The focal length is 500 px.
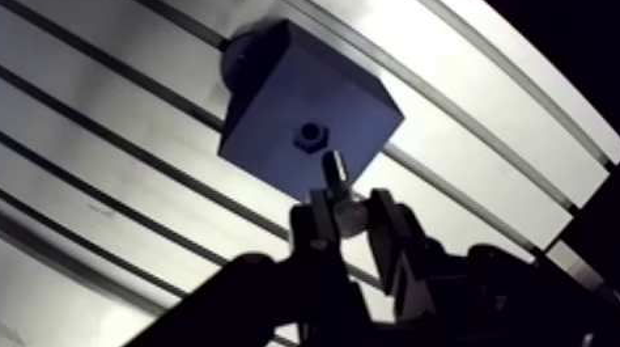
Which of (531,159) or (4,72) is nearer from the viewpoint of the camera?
(4,72)

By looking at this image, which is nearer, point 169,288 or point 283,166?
point 283,166

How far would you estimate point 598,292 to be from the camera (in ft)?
5.79

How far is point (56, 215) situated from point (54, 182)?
0.03 meters

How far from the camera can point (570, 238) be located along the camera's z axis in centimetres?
162.7

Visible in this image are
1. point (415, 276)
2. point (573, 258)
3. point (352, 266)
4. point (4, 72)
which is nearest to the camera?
point (415, 276)

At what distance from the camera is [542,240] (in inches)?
15.93

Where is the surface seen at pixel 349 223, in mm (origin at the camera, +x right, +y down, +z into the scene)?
(14, 17, 173)

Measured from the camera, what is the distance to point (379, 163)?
36.0 centimetres

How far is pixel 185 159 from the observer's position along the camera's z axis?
13.71 inches

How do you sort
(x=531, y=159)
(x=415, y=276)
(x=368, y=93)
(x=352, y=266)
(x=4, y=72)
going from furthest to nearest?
(x=352, y=266) → (x=531, y=159) → (x=4, y=72) → (x=368, y=93) → (x=415, y=276)

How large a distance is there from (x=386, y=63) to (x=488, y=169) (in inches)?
4.58

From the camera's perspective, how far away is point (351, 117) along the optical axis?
26.7 cm

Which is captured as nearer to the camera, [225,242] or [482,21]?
[482,21]

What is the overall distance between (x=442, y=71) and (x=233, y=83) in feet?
0.46

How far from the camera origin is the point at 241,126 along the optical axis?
26.5 centimetres

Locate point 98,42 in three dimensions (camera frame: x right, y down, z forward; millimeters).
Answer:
(-139, -87, 304)

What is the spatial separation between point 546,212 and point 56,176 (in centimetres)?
39.7

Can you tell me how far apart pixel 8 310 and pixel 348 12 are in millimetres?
391

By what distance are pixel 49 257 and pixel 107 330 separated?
8.8 centimetres

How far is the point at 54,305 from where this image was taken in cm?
39.1

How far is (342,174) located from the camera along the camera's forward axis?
0.649 feet

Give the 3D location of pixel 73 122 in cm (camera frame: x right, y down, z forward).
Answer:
(-16.8, -3.6, 32.9)
